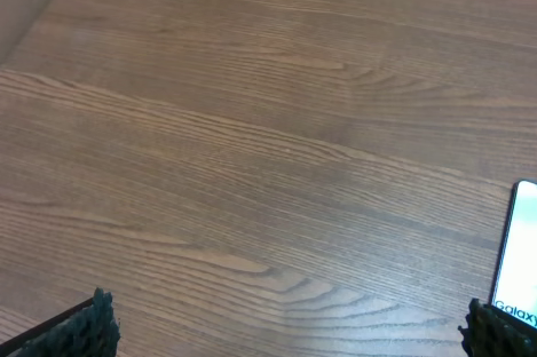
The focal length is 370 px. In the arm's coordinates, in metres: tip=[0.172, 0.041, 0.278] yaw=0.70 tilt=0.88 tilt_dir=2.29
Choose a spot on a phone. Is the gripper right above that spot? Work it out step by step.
Phone: at (536, 293)
Spot straight below the gripper: (299, 344)
Offset right in the image ≈ 0.230 m
Offset up in the image ≈ 0.046 m
Image right, in the arm's axes = (cos(yaw), sin(yaw)) = (cos(0.70), sin(0.70)) = (0.765, 0.644)
Image up, in the arm's axes = (-sin(yaw), cos(yaw)) = (-0.644, 0.765)
Move = offset right × image right + offset up × image up = 0.230 × (0.765, 0.644) + 0.046 × (-0.644, 0.765) = (0.146, 0.183) m
New position = tip + move = (0.172, 0.041) + (0.146, 0.183) = (0.318, 0.224) m
Distance to move = √(0.146² + 0.183²) = 0.234 m
Lined up (within 0.02 m)? 0.234 ≥ 0.02, so no
